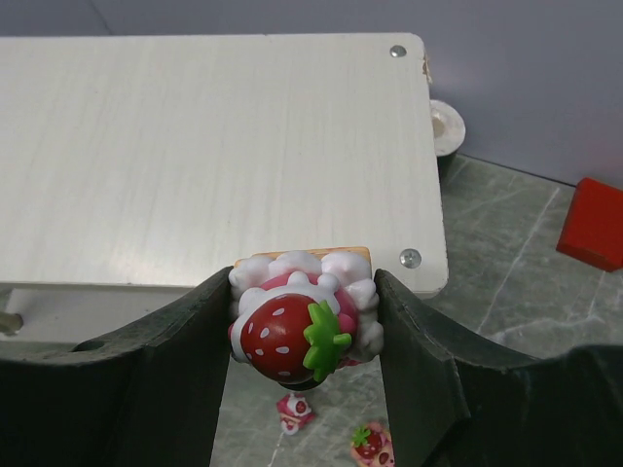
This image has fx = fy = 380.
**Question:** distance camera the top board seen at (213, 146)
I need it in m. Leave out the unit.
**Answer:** 0.250

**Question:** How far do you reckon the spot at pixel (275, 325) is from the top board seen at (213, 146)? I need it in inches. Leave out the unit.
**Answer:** 6.9

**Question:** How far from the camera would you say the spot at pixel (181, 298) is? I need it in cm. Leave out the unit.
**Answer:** 10.9

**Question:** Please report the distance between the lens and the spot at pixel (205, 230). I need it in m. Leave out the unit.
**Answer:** 0.227

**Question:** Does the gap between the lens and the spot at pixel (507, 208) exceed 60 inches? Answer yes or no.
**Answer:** No

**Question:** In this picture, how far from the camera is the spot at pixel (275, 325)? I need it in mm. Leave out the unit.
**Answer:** 104

